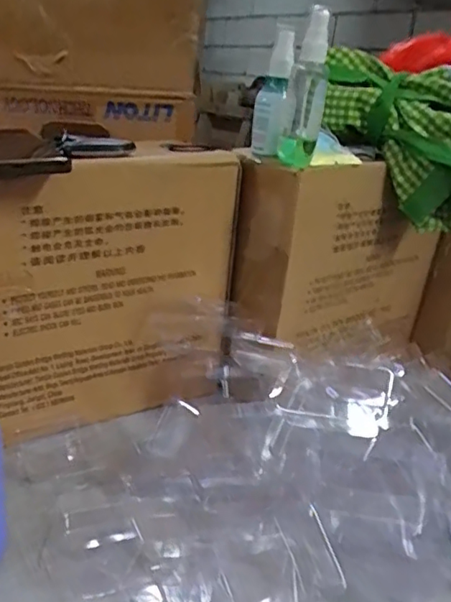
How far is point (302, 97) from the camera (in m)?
0.520
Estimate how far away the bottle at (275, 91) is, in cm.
55.2
